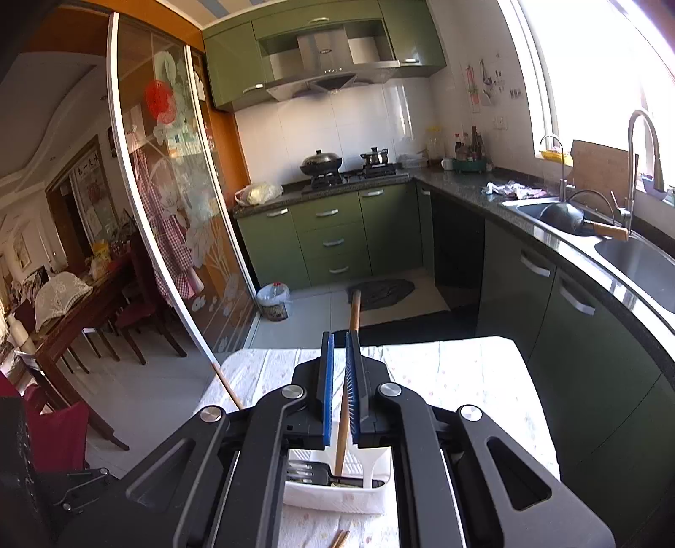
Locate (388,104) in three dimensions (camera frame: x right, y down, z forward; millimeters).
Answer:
(451, -1482, 1823)

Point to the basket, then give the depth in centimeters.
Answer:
(371, 500), 14.0 centimeters

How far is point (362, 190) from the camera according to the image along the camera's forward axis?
5.411 ft

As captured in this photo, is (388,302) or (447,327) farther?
(388,302)

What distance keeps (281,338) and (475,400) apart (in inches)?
58.92

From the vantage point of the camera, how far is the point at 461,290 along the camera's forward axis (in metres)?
1.221

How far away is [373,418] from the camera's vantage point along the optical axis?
2.86 inches

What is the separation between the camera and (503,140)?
1.187m

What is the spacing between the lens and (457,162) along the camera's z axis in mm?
1518

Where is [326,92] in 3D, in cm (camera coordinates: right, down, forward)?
(-7.0, -151.4, 171.4)

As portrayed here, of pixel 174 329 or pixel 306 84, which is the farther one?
pixel 174 329

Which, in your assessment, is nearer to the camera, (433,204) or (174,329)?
(433,204)

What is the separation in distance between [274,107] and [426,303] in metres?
1.968

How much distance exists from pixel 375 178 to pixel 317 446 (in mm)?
1788

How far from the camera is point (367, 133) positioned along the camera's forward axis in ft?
6.381

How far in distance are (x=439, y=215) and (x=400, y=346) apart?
1.062 metres

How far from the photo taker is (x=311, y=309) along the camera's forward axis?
6.258 feet

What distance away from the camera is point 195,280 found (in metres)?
1.203
